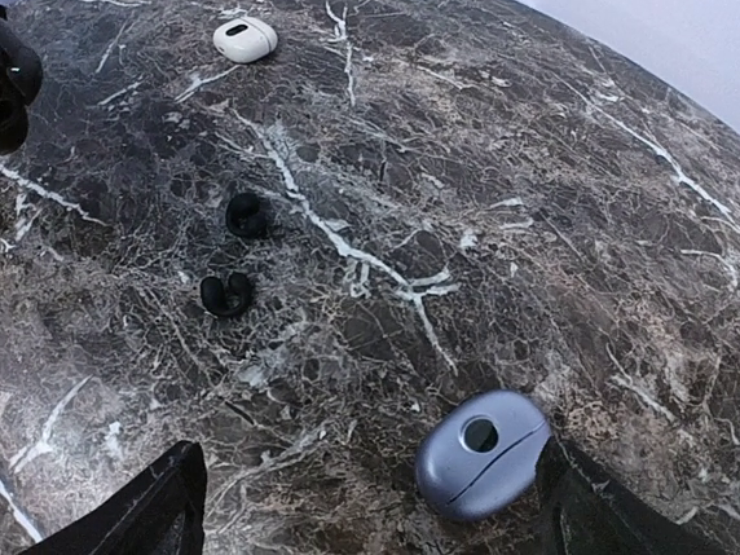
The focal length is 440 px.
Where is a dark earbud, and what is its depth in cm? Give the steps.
Position in the image: (215, 296)
Endpoints: (202, 300), (253, 290)
Size in the image = sqrt((253 - 202)**2 + (300 - 290)**2) = 52 px
Actual size ~ 2.6 cm
Depth = focal length * actual size / size in the image = 440 * 2.6 / 52 = 22.0 cm
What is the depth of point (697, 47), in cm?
34.6
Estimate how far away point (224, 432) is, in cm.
18.4
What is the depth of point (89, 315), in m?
0.209
